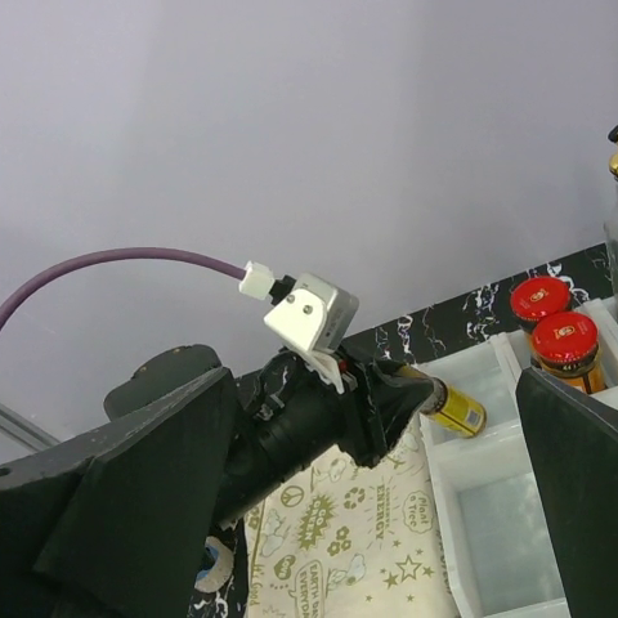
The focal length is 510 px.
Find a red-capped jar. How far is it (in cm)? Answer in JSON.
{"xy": [565, 337], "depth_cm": 52.3}
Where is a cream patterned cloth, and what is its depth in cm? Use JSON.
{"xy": [344, 541], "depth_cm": 57.5}
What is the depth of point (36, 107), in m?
0.608
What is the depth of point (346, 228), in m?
0.751
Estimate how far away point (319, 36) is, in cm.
58.2
